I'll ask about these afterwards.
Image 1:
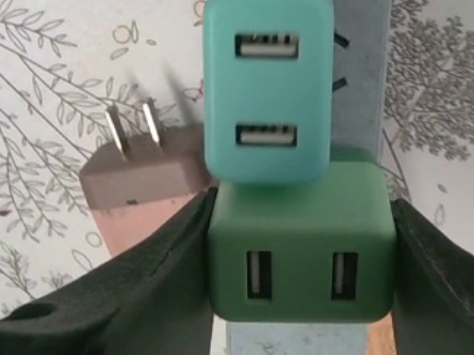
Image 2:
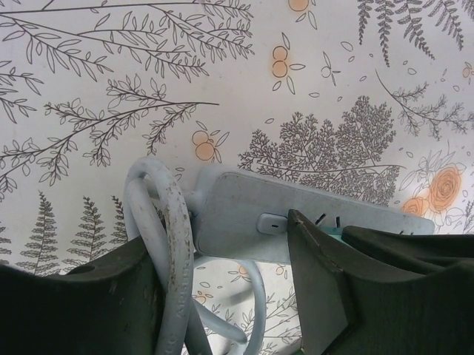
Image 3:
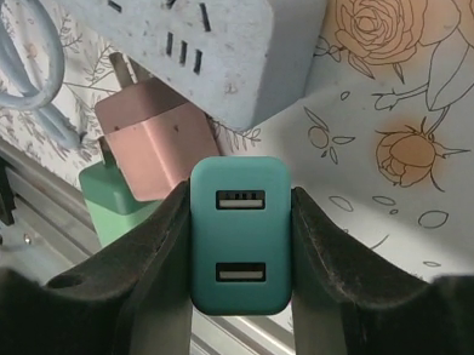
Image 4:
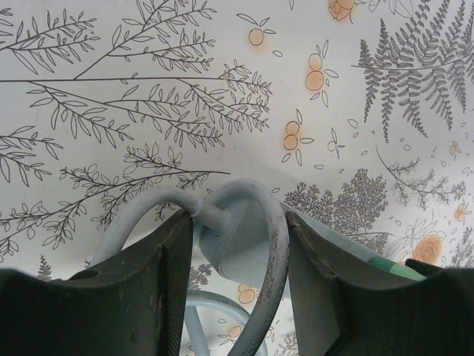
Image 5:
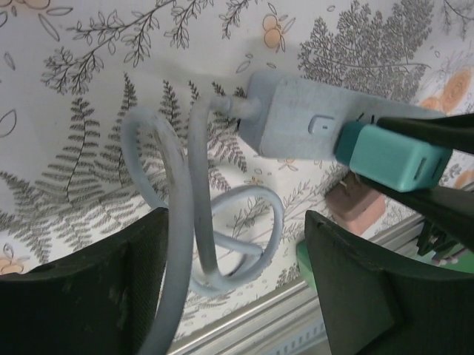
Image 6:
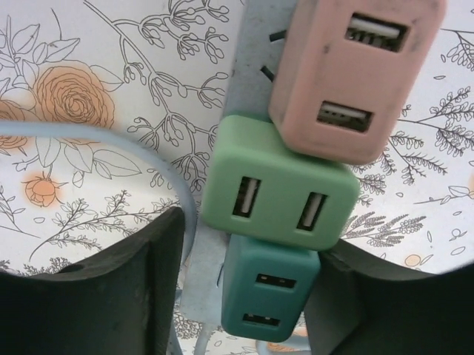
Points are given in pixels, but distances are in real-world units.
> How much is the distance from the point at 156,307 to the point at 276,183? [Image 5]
5 inches
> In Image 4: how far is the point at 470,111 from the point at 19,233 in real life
12 inches
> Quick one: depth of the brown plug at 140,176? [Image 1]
7 inches
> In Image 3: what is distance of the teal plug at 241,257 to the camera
5 inches
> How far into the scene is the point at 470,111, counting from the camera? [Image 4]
10 inches
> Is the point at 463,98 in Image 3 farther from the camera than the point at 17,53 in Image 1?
no
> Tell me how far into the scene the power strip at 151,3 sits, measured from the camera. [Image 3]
6 inches
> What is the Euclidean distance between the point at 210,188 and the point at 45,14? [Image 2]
4 inches
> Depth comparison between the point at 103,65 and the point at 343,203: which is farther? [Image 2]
the point at 343,203
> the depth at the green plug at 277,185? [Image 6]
3 inches
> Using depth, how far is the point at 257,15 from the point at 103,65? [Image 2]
3 inches
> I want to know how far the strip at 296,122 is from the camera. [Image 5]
6 inches
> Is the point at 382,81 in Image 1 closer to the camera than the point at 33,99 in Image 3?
yes
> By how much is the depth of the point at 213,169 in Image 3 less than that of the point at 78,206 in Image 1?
4 inches
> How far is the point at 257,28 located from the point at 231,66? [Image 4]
1 inch
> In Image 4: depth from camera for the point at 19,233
5 inches
